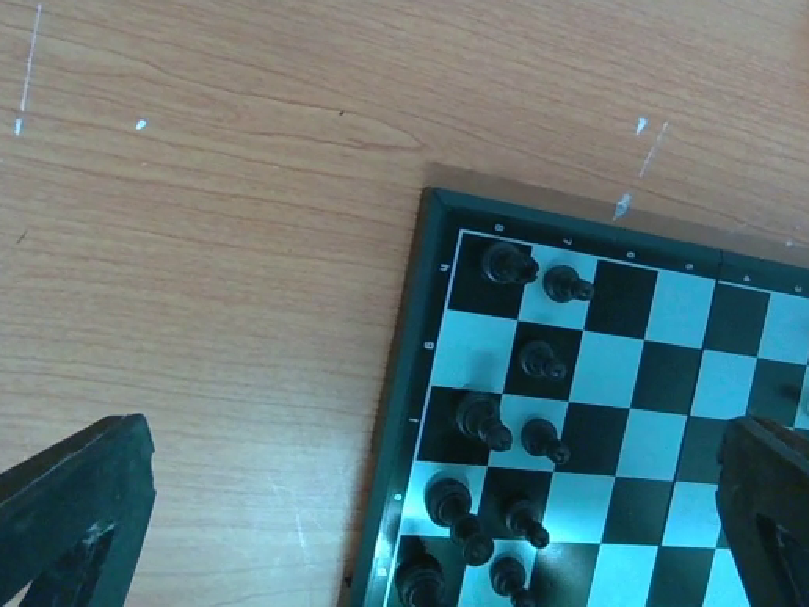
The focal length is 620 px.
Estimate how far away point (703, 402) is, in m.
0.285
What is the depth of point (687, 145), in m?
0.291
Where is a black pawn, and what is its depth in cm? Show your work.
Pixel: (540, 438)
Endpoints: (526, 423), (565, 462)
Size in pixels = sqrt((565 - 526)^2 + (462 - 423)^2) = 55 px
Physical size: about 2.4 cm
Distance = focal length * physical size / size in pixels = 620 * 2.4 / 55 = 27.1 cm
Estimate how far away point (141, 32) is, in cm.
22.3
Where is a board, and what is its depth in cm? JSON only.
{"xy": [693, 336], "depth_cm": 28.1}
